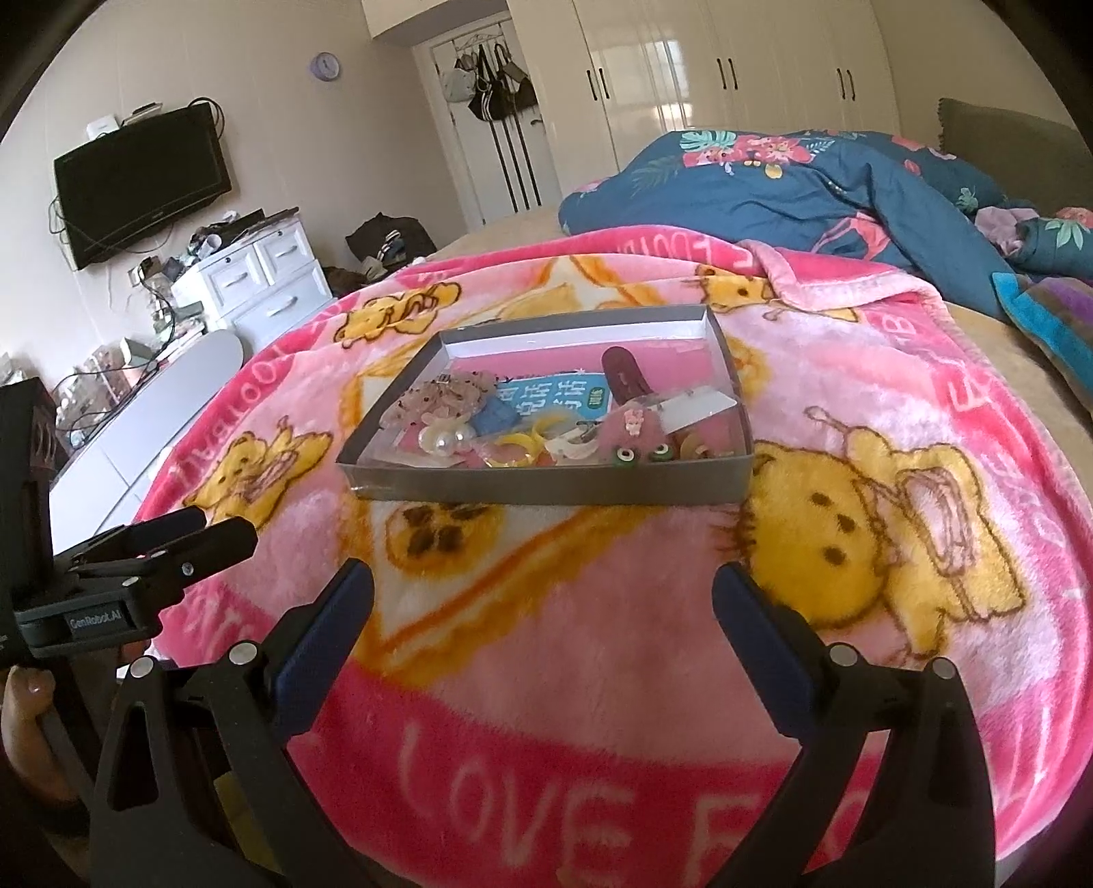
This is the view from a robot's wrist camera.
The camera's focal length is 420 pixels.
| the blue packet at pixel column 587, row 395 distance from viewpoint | 36 centimeters |
